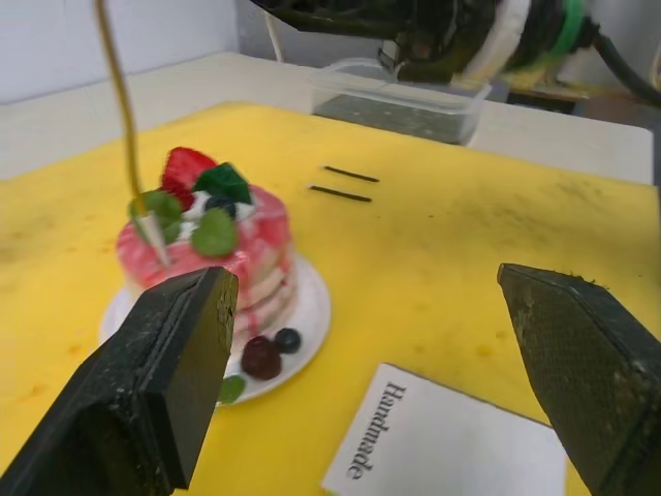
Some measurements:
Input: distance from the surface at (558, 386) to the surface at (565, 346)? Use a full sentence.
Output: The 3D distance between the surface at (558, 386) and the surface at (565, 346) comes to 9mm.
Input: distance from the surface at (534, 59) to the surface at (357, 189)? Use a full sentence.
Output: The 3D distance between the surface at (534, 59) and the surface at (357, 189) comes to 175mm.
Input: distance from the surface at (270, 365) to the surface at (316, 291)? Use a full sentence.
Output: The 3D distance between the surface at (270, 365) and the surface at (316, 291) comes to 53mm.
Input: Which is farther away in this picture, the surface at (595, 350) or the surface at (270, 365)? Use a full sentence.
Output: Seen from the camera, of the surface at (595, 350) and the surface at (270, 365) the further one is the surface at (270, 365).
Input: Hey, which is nearer the camera, the surface at (316, 291) or the surface at (357, 189)? Use a full sentence.
Output: In this photo, of the surface at (316, 291) and the surface at (357, 189), the one closer to the camera is the surface at (316, 291).
Input: The surface at (534, 59) or the surface at (558, 386), farther from camera? Use a full sentence.
Output: Of the surface at (534, 59) and the surface at (558, 386), the one farther from the camera is the surface at (534, 59).
Input: Is the camera more than 110mm away from the surface at (565, 346)? (yes/no)
Output: No.
